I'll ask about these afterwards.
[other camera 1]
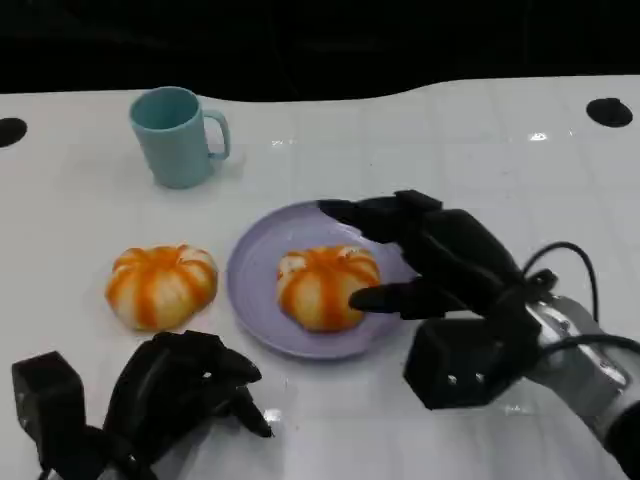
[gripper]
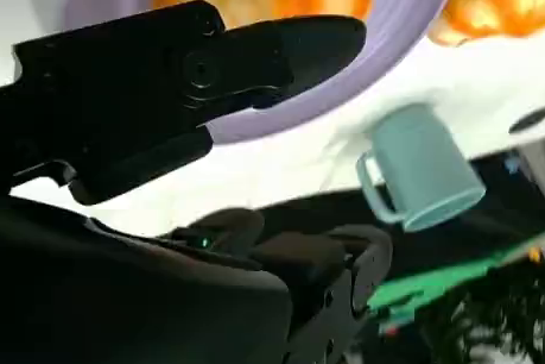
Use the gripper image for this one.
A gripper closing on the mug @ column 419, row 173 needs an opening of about 9.6 centimetres.
